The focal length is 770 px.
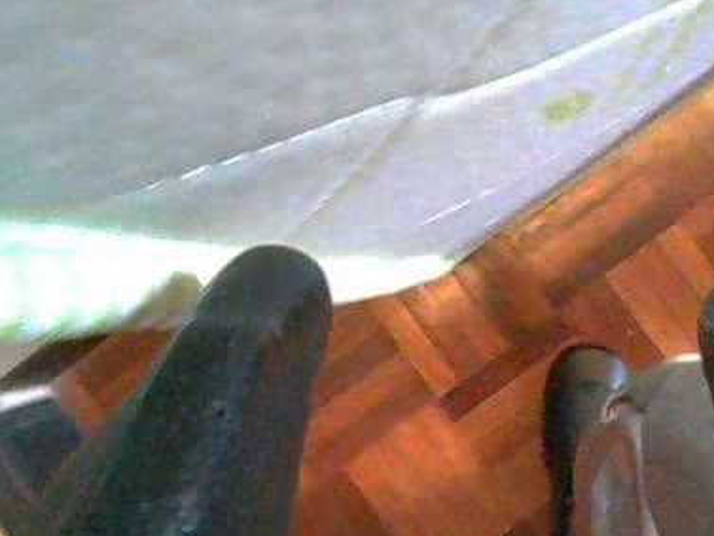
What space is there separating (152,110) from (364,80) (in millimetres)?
35

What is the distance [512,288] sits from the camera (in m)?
0.637

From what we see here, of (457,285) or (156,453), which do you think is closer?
(156,453)

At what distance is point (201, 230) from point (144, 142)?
0.134ft

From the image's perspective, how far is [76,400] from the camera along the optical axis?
0.708 meters

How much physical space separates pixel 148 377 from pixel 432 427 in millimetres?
604

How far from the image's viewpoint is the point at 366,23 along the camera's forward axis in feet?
0.324

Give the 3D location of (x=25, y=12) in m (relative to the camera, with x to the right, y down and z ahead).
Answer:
(-0.027, -0.021, 0.068)

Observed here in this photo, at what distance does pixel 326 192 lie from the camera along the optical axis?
0.166 m

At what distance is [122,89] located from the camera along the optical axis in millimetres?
85

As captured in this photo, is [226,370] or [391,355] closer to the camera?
[226,370]

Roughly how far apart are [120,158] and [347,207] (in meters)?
0.090

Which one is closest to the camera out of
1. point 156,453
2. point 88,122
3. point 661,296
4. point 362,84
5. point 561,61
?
point 156,453

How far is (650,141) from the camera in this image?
61.1cm

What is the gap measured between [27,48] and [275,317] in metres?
0.034

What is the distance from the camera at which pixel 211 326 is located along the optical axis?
8.0 cm

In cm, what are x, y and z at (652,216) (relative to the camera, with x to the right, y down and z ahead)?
(24.4, -4.2, 61.4)

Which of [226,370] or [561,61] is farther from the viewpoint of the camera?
[561,61]

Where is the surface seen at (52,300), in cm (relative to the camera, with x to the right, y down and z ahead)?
(-4.2, 0.5, 11.3)

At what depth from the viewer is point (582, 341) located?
0.627m

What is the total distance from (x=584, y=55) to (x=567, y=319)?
0.485 meters

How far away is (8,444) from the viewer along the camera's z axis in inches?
25.33

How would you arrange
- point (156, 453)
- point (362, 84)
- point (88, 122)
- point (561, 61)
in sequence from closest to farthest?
point (156, 453), point (88, 122), point (362, 84), point (561, 61)
